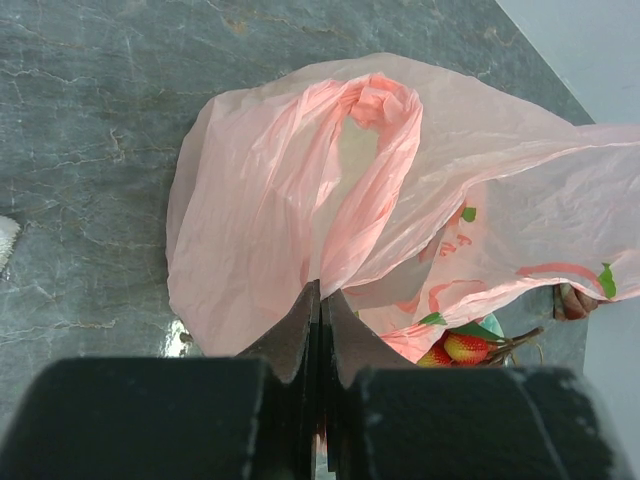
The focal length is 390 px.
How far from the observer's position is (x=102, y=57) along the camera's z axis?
26.0 centimetres

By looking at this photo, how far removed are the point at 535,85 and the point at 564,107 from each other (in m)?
0.117

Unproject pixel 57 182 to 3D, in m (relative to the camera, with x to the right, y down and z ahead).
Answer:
(-0.170, -0.038, 0.246)

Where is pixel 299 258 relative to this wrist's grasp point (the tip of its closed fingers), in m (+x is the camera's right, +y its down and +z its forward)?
(-0.009, -0.012, 0.004)

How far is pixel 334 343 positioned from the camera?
0.089 m

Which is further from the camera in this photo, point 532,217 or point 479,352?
point 479,352

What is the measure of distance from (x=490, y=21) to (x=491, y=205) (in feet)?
1.473

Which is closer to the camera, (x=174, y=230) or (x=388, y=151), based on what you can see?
(x=388, y=151)

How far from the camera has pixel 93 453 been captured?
0.029 m

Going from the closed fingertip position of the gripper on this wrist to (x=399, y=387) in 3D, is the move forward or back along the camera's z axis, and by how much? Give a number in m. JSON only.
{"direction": "back", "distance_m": 0.117}

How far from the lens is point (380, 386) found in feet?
0.109

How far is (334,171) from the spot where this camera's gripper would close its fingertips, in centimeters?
4.6

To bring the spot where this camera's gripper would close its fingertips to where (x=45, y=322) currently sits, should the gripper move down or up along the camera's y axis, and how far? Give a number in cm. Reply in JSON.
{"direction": "down", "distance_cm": 3.2}

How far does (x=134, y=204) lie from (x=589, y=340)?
2.966ft

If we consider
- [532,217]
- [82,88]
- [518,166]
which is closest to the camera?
[518,166]

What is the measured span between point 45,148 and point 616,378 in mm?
974

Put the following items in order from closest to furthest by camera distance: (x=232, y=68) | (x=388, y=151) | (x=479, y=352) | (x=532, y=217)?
(x=388, y=151) < (x=532, y=217) < (x=232, y=68) < (x=479, y=352)

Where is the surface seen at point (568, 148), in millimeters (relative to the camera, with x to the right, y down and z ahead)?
(132, -51, 211)

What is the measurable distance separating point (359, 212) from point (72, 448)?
12.0 centimetres

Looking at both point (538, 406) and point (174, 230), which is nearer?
point (538, 406)

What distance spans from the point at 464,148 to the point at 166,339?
0.793 ft

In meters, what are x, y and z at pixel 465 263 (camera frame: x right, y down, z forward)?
(0.083, 0.013, 0.234)

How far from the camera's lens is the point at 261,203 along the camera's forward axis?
0.569 feet

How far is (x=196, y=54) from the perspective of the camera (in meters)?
0.299

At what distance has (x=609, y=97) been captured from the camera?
72.9cm

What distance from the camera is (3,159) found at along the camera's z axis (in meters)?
0.230

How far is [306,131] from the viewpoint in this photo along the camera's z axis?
0.512 ft
